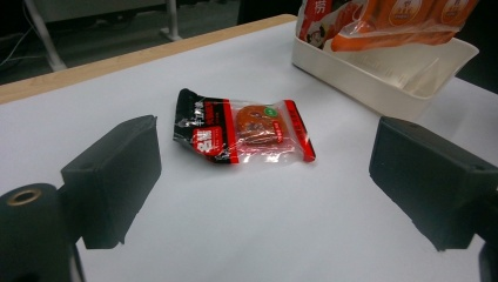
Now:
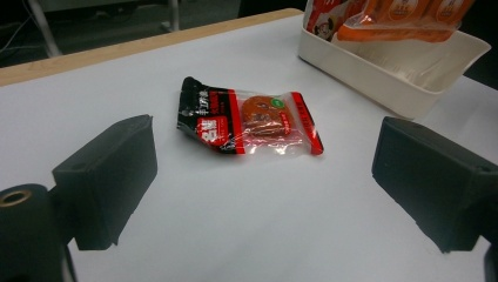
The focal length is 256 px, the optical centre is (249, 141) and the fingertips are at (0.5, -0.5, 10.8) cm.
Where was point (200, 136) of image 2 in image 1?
[196, 146]
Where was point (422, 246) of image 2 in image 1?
[417, 245]
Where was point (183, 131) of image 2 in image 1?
[179, 142]
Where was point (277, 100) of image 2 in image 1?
[270, 109]
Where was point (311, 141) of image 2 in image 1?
[304, 149]
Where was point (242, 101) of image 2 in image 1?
[236, 111]
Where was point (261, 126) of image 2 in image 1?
[254, 135]
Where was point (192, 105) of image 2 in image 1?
[188, 116]
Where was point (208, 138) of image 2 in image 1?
[203, 148]
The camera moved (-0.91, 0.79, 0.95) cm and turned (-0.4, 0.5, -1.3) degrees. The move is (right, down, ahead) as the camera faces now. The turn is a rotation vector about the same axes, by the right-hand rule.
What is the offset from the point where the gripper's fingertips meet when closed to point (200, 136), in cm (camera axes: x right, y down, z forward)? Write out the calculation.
Match in image 1: (196, 146)
Lens distortion: small
Corrected for the turn = (196, 146) rotated by (0.4, -0.5, 1.3) degrees = (194, 143)
Parallax in y = 143 - 136 = 7 px, too small to triangulate
Estimated depth ≈ 26.3 cm
Right of the camera = (x - centre x) · depth / focal length = (200 - 249) · 26.3 / 256 = -5.0 cm
Down from the camera = (y - centre y) · depth / focal length = (136 - 141) · 26.3 / 256 = -0.5 cm
From the fingertips = (right, down, depth) - fingertips = (-5.0, -0.5, 26.3) - (0.5, -0.5, 10.8) = (-5.5, 0.0, 15.5) cm
Between the fingers? no
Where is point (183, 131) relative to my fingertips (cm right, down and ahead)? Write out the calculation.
Match in image 1: (179, 142)
Lens distortion: small
Corrected for the turn = (179, 142) rotated by (0.4, -0.5, 1.3) degrees = (177, 139)
Parallax in y = 139 - 131 = 8 px, too small to triangulate
Estimated depth ≈ 25.9 cm
Right of the camera = (x - centre x) · depth / focal length = (183 - 249) · 25.9 / 256 = -6.7 cm
Down from the camera = (y - centre y) · depth / focal length = (131 - 141) · 25.9 / 256 = -1.0 cm
From the fingertips = (right, down, depth) - fingertips = (-6.7, -1.0, 25.9) - (0.5, -0.5, 10.8) = (-7.2, -0.5, 15.1) cm
Between the fingers? no
